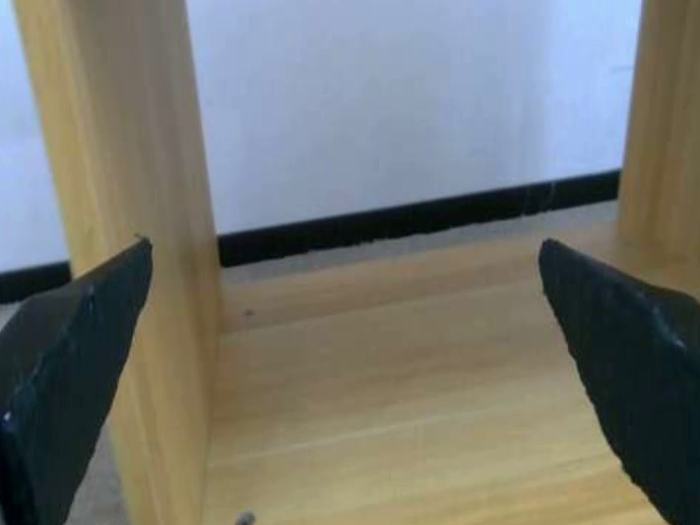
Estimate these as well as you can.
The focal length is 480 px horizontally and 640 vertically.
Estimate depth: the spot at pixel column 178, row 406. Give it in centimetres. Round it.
Around 31 centimetres.

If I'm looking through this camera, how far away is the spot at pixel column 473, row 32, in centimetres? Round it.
81 centimetres from the camera.

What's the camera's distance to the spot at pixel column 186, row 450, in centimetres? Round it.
Its depth is about 32 centimetres.

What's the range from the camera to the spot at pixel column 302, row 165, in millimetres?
814 millimetres from the camera.

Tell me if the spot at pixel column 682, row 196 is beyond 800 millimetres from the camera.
Nope

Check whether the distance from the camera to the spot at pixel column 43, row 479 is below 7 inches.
Yep

